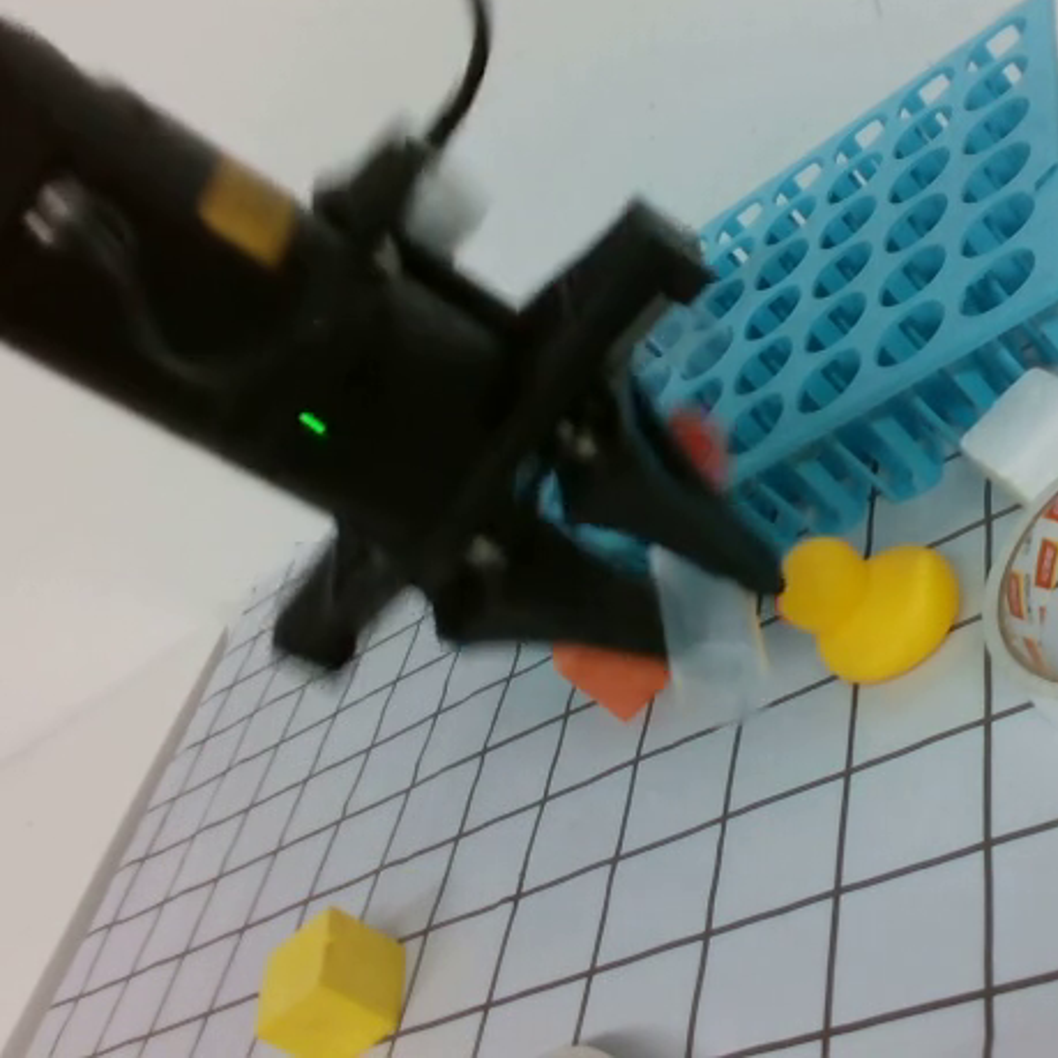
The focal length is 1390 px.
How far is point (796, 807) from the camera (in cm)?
40.9
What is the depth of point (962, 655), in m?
0.401
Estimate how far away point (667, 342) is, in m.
0.540
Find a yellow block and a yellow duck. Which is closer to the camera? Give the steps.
Yellow block: pixel (330, 980), depth ~ 46.2 cm
Yellow duck: pixel (874, 605), depth ~ 40.7 cm
Depths: 40.7 < 46.2
Answer: yellow duck
